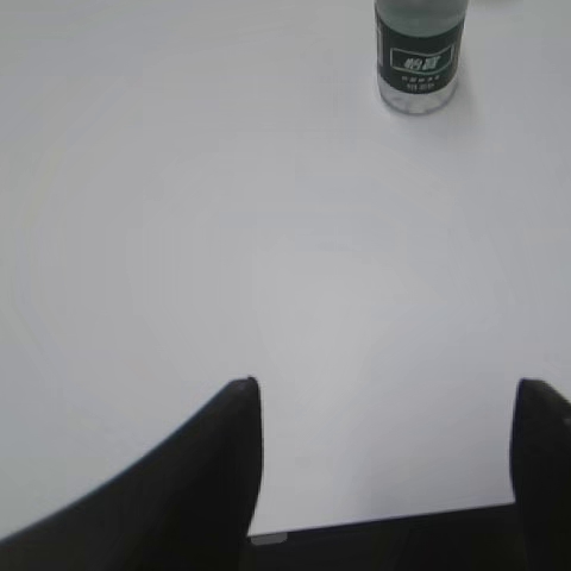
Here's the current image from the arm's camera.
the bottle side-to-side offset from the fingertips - 24 millimeters right.
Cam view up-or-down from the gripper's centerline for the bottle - Up.
